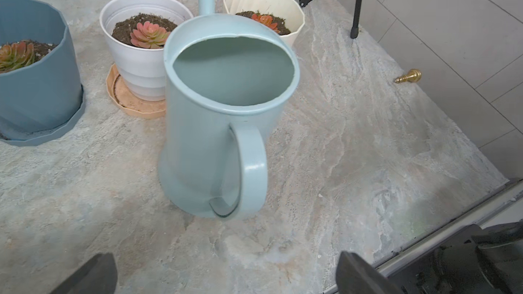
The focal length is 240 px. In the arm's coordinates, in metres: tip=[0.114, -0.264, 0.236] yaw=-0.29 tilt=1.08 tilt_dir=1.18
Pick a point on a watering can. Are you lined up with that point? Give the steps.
Watering can: at (221, 127)
Spot straight below the gripper: (190, 289)
Offset right in the picture ≈ 0.005 m
Offset up in the picture ≈ 0.089 m
Picture right, in the arm's axes = (cos(yaw), sin(yaw)) = (cos(-0.29), sin(-0.29)) = (0.958, -0.286)
Picture up, in the arm's axes = (-sin(yaw), cos(yaw)) = (0.286, 0.958)
Move = offset right · picture right + offset up · picture up = 0.005 · (0.958, -0.286) + 0.089 · (0.286, 0.958) = (0.030, 0.084) m
Goal = tip + move = (0.114, -0.264) + (0.030, 0.084) = (0.144, -0.180) m
Distance to move = √(0.030² + 0.084²) = 0.089 m
Lined up (within 0.02 m)? 0.089 ≥ 0.02, so no
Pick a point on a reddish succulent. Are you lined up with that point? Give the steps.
Reddish succulent: at (15, 55)
Spot straight below the gripper: (190, 289)
Offset right in the picture ≈ -0.238 m
Offset up in the picture ≈ 0.223 m
Picture right, in the arm's axes = (cos(yaw), sin(yaw)) = (cos(-0.29), sin(-0.29)) = (0.958, -0.286)
Picture up, in the arm's axes = (-sin(yaw), cos(yaw)) = (0.286, 0.958)
Move = offset right · picture right + offset up · picture up = -0.238 · (0.958, -0.286) + 0.223 · (0.286, 0.958) = (-0.164, 0.282) m
Goal = tip + move = (0.114, -0.264) + (-0.164, 0.282) = (-0.050, 0.018) m
Distance to move = √((-0.164)² + 0.282²) = 0.326 m
Lined up (within 0.02 m)? 0.326 ≥ 0.02, so no
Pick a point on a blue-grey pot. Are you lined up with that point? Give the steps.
Blue-grey pot: at (31, 98)
Spot straight below the gripper: (190, 289)
Offset right in the picture ≈ -0.202 m
Offset up in the picture ≈ 0.171 m
Picture right, in the arm's axes = (cos(yaw), sin(yaw)) = (cos(-0.29), sin(-0.29)) = (0.958, -0.286)
Picture up, in the arm's axes = (-sin(yaw), cos(yaw)) = (0.286, 0.958)
Move = offset right · picture right + offset up · picture up = -0.202 · (0.958, -0.286) + 0.171 · (0.286, 0.958) = (-0.145, 0.222) m
Goal = tip + move = (0.114, -0.264) + (-0.145, 0.222) = (-0.031, -0.042) m
Distance to move = √((-0.145)² + 0.222²) = 0.265 m
Lined up (within 0.02 m)? 0.265 ≥ 0.02, so no
